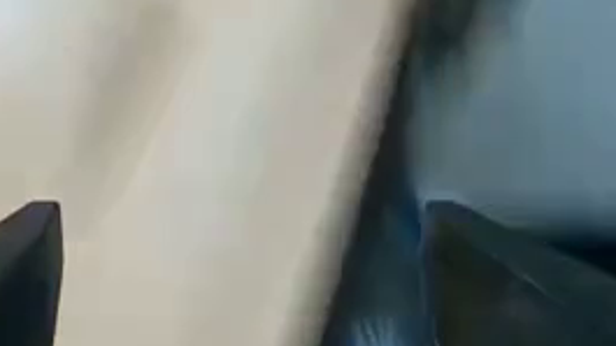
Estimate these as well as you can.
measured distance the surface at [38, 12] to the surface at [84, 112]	4.7 centimeters
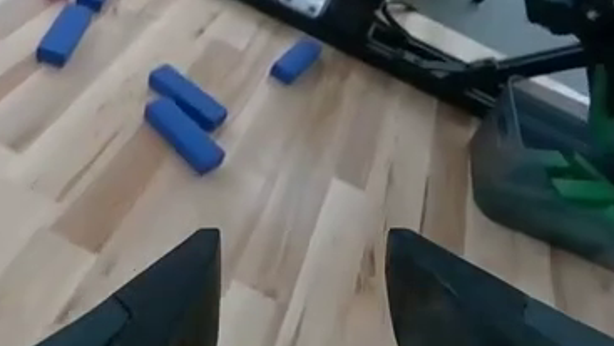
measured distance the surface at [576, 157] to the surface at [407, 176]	22.1 centimeters
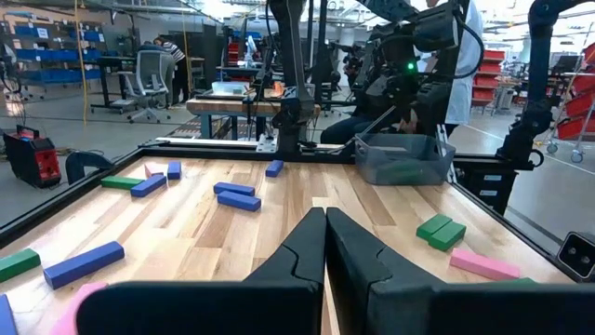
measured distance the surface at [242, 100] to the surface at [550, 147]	436.3 centimeters
